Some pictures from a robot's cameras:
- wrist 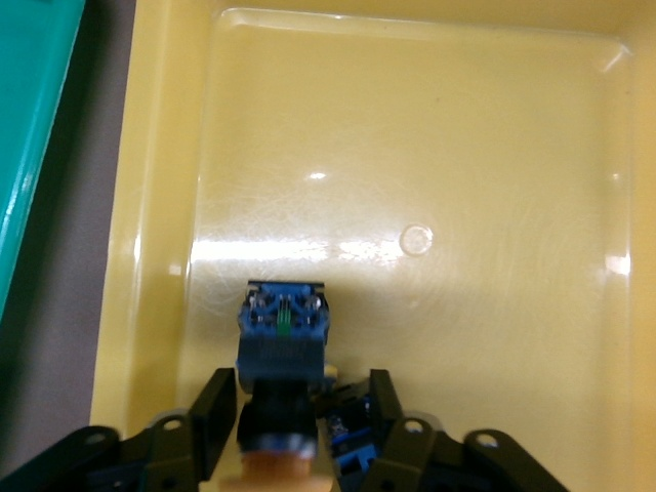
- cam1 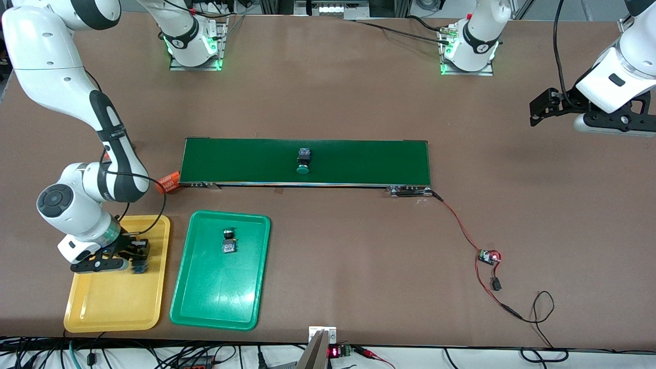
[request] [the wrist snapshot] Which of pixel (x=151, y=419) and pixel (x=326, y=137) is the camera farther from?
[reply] pixel (x=326, y=137)
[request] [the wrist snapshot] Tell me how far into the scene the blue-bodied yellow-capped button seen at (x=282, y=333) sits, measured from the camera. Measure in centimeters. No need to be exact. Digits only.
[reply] 15
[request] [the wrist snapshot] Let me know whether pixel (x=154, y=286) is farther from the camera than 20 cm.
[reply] No.
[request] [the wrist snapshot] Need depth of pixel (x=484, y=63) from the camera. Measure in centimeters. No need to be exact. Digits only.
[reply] 20
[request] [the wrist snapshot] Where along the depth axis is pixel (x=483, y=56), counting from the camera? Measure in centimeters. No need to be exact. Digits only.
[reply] 20
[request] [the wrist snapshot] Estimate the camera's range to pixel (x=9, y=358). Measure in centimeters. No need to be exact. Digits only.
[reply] 18
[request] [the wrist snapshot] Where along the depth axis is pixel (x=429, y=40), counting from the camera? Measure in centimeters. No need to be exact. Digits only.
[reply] 20
